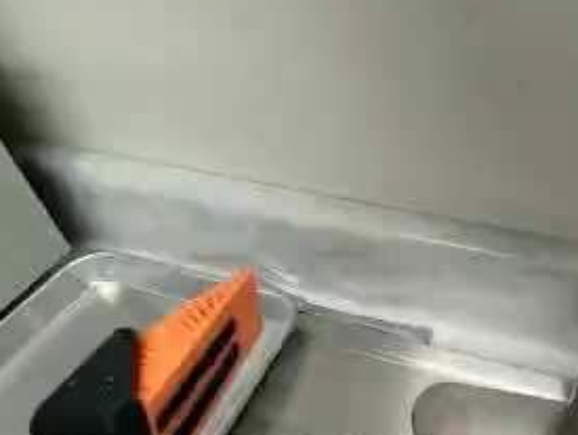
camera to point (528, 5) distance pls
Answer in a sentence.
Answer:
Its depth is about 25.1 centimeters.
Where along the depth axis is point (551, 194), counting from the camera? Answer in a sentence.
Answer:
It's 32.6 centimeters away.
What's the distance to point (526, 192) from the camera position? Answer in a sentence.
Answer:
I'd estimate 33.6 centimeters.
How far from the camera would you say point (40, 76) is? Tell me briefly.
Answer:
51.2 centimeters from the camera.
What's nearer the camera in this picture, point (385, 284) or point (434, 177)? Answer in a sentence.
Answer:
Point (434, 177) is nearer the lens.
Point (221, 55) — depth? Tell me briefly.
Answer:
Around 39.2 centimeters.
